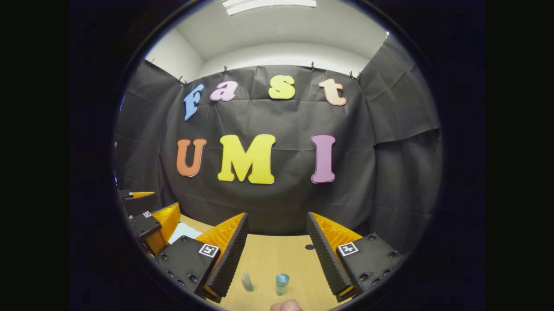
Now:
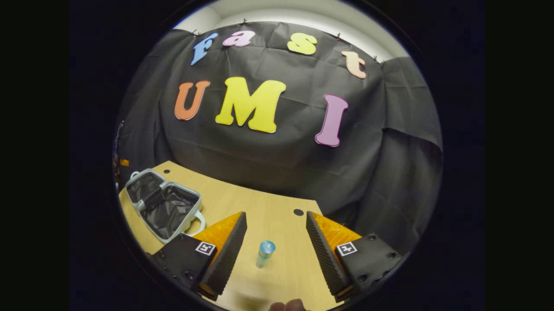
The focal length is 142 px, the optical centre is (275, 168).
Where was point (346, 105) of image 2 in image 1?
[333, 140]
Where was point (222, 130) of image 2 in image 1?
[226, 186]
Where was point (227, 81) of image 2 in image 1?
[221, 139]
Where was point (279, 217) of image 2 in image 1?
[291, 255]
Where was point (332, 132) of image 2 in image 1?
[326, 169]
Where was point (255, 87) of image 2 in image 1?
[248, 143]
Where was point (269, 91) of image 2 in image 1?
[262, 146]
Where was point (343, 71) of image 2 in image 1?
[324, 105]
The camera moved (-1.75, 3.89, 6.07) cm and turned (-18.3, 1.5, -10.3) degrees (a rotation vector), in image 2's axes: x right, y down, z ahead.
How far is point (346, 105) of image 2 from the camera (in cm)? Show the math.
Match in image 1: (333, 140)
Lens distortion: too large to triangulate
Depth by eye ~ 63.7 cm
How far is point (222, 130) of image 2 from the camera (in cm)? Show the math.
Match in image 1: (226, 186)
Lens distortion: too large to triangulate
Depth by eye ~ 70.2 cm
